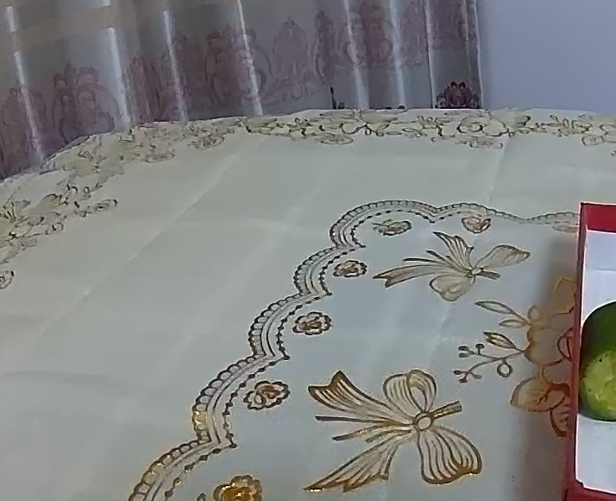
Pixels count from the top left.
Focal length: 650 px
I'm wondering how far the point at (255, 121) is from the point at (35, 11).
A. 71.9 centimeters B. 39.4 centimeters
B
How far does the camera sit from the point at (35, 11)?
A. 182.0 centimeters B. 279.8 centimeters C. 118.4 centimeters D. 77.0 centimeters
D
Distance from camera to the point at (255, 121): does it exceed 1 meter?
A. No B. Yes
A
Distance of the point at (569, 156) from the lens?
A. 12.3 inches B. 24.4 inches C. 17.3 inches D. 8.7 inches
C
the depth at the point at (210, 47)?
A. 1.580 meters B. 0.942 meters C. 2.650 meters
B
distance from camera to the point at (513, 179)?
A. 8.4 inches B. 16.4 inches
B
